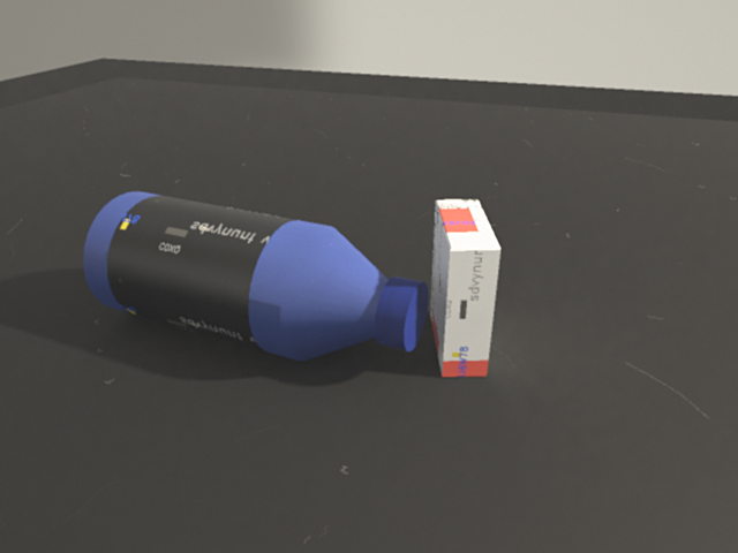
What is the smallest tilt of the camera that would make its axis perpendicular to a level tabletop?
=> 60 deg.
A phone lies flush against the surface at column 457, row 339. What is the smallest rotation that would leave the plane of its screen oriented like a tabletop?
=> 90 deg.
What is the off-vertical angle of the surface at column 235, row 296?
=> 18 deg.
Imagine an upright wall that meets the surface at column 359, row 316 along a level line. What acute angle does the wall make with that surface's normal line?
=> 77 deg.
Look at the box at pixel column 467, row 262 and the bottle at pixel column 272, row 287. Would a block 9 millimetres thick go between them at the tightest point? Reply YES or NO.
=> NO.
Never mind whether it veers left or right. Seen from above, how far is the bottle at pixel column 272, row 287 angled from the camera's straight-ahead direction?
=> 65 deg.
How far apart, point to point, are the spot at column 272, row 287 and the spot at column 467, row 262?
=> 79 millimetres.
